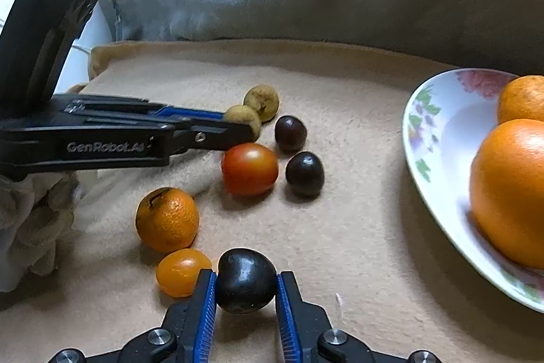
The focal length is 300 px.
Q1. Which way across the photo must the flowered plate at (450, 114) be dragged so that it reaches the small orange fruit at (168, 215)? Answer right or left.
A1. Left

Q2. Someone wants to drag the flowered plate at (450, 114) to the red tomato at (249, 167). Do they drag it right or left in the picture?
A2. Left

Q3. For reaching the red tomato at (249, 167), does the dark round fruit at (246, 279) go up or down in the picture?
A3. Up

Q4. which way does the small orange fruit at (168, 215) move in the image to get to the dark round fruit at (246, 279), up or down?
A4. Down

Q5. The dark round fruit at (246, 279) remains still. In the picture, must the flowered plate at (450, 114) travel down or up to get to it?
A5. Down

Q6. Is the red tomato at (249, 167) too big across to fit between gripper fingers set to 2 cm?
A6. Yes

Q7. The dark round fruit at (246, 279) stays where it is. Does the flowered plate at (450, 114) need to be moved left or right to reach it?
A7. Left

